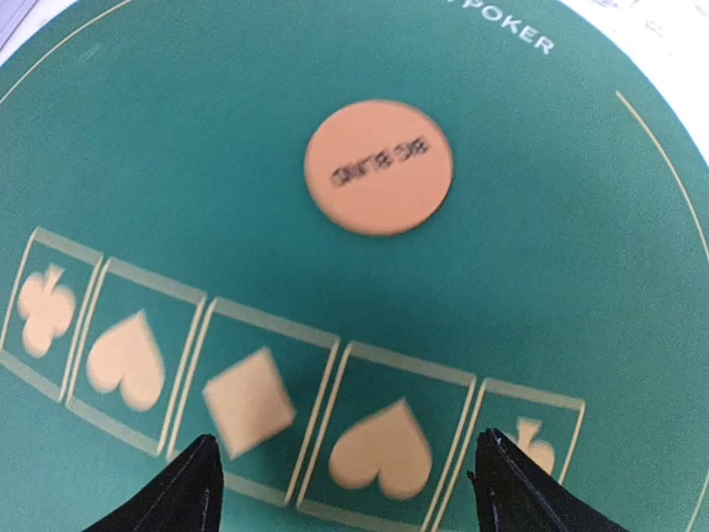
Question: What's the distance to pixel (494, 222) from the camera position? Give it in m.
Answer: 0.124 m

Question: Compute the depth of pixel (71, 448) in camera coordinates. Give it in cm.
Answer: 10.5 cm

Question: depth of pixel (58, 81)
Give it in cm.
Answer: 13.8 cm

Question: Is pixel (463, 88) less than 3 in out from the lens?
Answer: Nope

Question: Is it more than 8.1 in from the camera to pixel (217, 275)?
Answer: Nope

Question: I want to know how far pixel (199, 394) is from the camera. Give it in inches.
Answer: 4.4 in

